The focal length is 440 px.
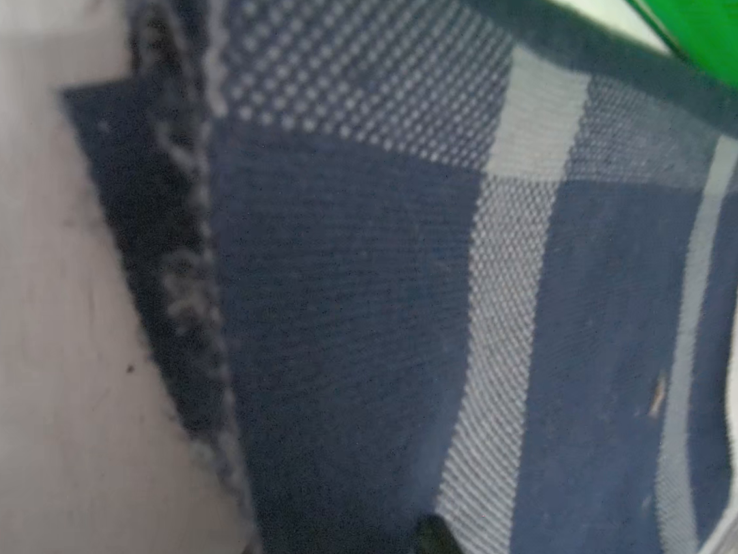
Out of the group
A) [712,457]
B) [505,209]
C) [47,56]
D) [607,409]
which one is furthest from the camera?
[712,457]

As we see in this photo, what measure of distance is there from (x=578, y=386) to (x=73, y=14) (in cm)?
14.8

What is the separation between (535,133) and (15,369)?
0.11 meters

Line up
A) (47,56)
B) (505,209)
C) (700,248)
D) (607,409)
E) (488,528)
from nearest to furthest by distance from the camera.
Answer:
(47,56), (505,209), (488,528), (607,409), (700,248)

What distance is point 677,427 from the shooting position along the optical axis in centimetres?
21.8

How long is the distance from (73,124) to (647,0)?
0.514ft

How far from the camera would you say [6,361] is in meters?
0.06

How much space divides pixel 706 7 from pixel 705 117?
4.3cm

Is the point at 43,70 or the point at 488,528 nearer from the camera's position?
the point at 43,70

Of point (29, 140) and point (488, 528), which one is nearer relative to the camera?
point (29, 140)

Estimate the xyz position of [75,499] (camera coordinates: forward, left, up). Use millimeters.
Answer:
(70, 51, -36)

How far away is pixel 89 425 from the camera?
2.74 inches

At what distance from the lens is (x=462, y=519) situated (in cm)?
11.7

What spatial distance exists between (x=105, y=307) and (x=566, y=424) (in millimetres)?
130

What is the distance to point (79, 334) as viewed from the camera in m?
0.07

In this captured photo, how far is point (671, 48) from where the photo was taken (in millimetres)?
163

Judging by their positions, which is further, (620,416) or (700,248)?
(700,248)

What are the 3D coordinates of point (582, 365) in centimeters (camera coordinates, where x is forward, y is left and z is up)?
(13.9, -6.1, -2.4)

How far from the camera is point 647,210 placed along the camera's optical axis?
14.9 centimetres

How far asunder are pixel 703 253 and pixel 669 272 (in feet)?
0.12

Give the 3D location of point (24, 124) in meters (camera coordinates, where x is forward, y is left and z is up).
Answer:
(0.054, 0.048, 0.020)

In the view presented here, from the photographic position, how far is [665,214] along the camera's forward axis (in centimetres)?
16.1

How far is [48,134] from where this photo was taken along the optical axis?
0.184ft
